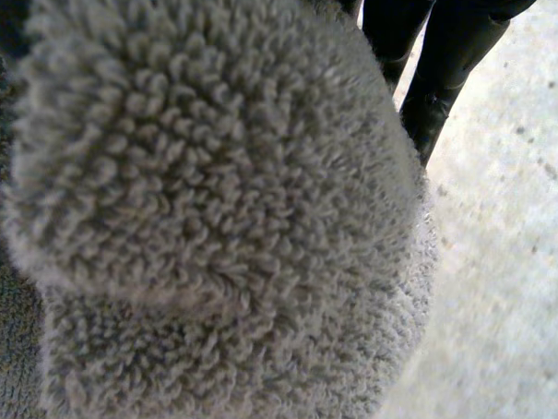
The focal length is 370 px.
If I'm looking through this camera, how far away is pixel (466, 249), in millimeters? Its depth is about 497 mm.
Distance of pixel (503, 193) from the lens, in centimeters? Around 53.5 cm.
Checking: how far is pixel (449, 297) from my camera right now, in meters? That's 0.469 m.
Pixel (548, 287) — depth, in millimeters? Approximately 473 mm.
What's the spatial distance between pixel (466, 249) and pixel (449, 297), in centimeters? They're about 7.4 cm apart.
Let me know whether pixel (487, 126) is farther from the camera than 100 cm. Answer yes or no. No.
